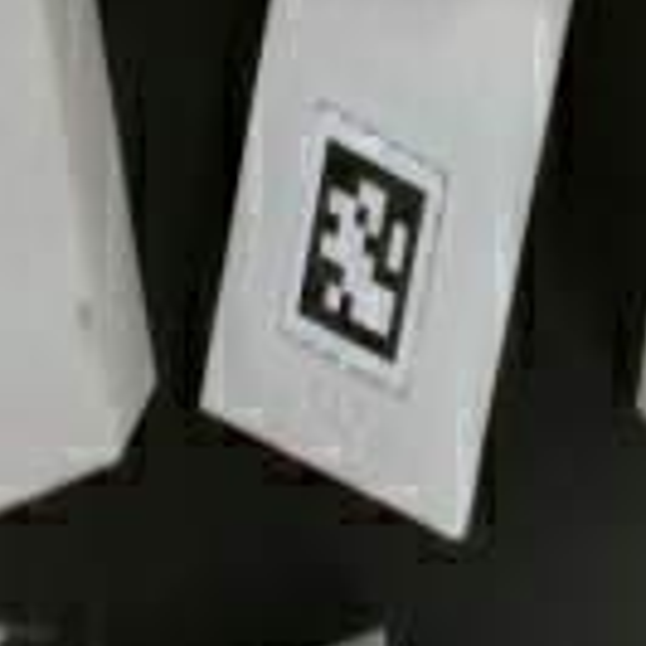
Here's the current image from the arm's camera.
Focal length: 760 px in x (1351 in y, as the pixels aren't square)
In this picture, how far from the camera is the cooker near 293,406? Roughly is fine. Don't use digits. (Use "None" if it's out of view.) None
Is the camera more than 30 centimetres away from the tagged panel near 391,177? Answer yes or no. (Use "None" if it's out of view.) no
